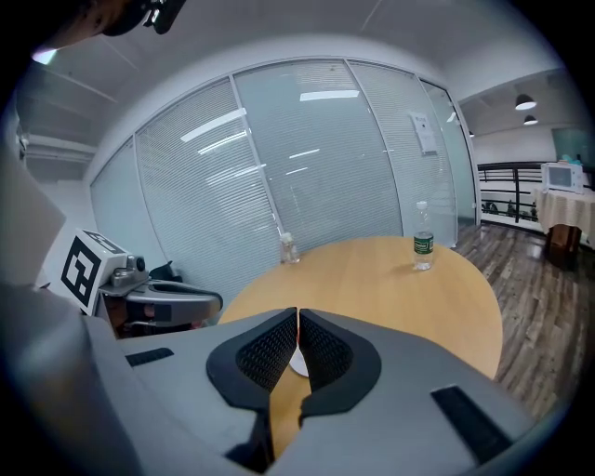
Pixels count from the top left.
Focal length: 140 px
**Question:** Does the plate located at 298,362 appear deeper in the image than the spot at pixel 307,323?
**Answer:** Yep

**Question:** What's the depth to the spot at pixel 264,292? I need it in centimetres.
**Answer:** 61.2 cm

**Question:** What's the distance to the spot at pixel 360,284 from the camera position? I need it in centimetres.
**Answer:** 45.0 cm

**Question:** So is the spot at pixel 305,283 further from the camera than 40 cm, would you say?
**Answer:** Yep

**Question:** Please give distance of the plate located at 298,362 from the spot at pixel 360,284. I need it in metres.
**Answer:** 0.312 m

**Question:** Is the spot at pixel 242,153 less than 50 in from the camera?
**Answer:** Yep

